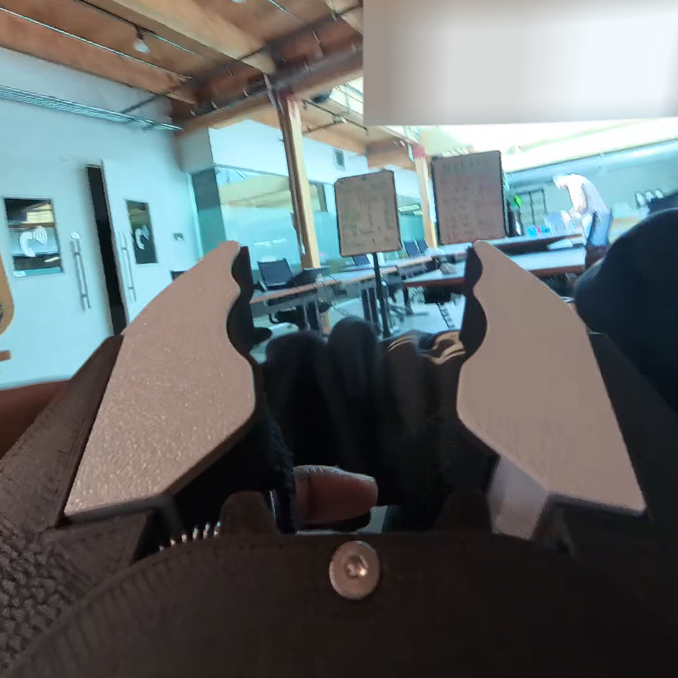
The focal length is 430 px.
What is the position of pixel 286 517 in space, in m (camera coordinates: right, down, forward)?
(-0.023, 0.079, 0.212)

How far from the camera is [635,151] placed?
13.728 ft

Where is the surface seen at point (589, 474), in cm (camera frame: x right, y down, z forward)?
(3.7, 1.9, 6.5)

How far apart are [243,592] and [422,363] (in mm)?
260

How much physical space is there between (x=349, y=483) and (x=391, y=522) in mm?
62

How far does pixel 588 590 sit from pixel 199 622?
1.67 inches

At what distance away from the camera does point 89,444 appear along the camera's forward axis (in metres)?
0.073

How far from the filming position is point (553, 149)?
4.565 metres

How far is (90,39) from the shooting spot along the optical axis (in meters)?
4.025

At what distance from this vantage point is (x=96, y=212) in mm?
4837

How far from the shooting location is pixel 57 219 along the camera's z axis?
4516 millimetres

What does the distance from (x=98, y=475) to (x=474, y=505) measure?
0.054 metres

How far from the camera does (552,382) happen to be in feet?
0.256

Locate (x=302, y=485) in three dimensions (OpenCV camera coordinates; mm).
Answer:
(-17, 71, 231)

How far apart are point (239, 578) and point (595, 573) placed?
0.139 ft

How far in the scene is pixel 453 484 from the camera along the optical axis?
83mm

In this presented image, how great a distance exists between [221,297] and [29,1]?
5082 mm

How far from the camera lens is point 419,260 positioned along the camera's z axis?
4630mm
